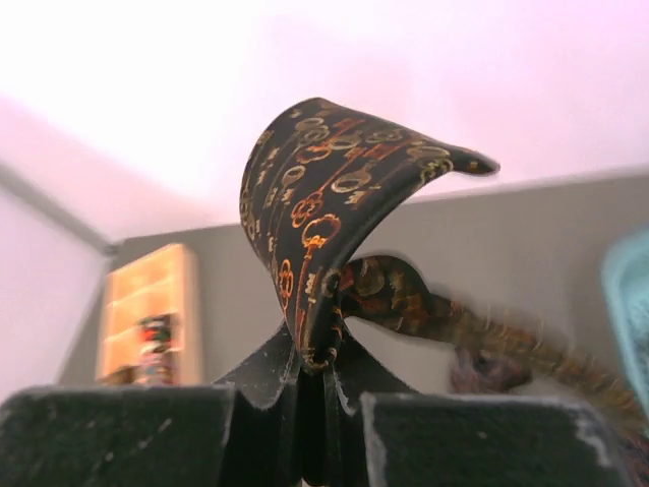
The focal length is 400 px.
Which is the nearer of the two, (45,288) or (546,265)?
(546,265)

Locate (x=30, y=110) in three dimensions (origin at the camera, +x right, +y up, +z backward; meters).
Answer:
(-0.463, 0.210, -0.626)

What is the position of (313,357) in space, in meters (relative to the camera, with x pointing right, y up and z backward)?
(-0.002, -0.025, -0.088)

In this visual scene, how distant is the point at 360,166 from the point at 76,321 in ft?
3.259

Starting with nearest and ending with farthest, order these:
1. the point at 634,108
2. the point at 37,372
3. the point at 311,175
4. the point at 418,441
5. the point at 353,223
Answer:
the point at 418,441
the point at 353,223
the point at 311,175
the point at 634,108
the point at 37,372

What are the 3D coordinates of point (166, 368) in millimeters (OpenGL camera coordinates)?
(-243, -193, -612)

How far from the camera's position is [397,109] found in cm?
54.8

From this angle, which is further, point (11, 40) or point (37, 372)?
point (37, 372)

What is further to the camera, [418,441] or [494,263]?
[494,263]

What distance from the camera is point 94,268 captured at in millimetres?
942

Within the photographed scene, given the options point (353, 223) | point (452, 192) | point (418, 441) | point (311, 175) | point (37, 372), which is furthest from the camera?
point (37, 372)

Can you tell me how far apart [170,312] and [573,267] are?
0.637 m

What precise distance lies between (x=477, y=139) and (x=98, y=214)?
77.9 centimetres

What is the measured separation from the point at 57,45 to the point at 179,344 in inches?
17.99

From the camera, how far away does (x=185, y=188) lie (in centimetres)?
75.8

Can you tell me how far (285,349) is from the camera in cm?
9.4

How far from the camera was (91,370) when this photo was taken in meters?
0.759

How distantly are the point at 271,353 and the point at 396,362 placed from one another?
0.507m

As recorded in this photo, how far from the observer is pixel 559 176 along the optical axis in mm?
617

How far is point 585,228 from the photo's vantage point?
58.1 cm

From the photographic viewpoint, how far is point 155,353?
0.634m

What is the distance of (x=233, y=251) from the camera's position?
79.8cm

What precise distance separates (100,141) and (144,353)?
1.183 ft
